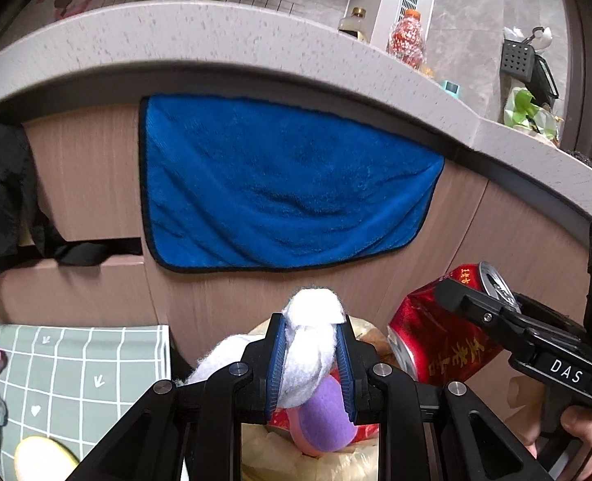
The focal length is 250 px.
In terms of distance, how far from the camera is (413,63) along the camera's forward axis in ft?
1.368

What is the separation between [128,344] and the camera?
22.4 cm

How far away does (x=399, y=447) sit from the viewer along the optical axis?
0.041 m

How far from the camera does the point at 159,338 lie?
24.6 cm

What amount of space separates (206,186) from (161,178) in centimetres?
4.0

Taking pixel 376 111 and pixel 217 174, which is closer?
pixel 217 174

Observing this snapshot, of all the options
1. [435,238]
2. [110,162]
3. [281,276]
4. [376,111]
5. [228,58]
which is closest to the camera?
[228,58]

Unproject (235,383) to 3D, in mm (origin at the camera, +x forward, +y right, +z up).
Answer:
(68, -19, -45)

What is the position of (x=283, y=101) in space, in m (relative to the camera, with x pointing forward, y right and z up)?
(0.198, -0.012, 0.122)

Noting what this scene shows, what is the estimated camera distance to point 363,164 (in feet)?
0.814

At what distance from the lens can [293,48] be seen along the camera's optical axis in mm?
153

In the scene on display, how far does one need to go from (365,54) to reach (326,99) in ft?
0.193

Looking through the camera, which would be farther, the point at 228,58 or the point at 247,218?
the point at 247,218

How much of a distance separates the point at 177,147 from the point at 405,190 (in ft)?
0.850

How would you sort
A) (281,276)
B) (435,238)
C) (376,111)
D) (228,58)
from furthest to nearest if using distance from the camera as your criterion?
(435,238)
(281,276)
(376,111)
(228,58)

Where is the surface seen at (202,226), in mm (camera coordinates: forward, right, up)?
(216, -84, 13)

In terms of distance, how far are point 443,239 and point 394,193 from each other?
0.144m

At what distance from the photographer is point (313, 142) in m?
0.218

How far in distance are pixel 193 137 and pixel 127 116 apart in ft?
0.209

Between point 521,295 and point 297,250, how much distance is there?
22.6 centimetres

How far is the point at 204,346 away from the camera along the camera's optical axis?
0.311 metres

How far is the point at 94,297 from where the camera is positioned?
0.212 meters

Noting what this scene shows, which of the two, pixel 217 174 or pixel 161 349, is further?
pixel 161 349
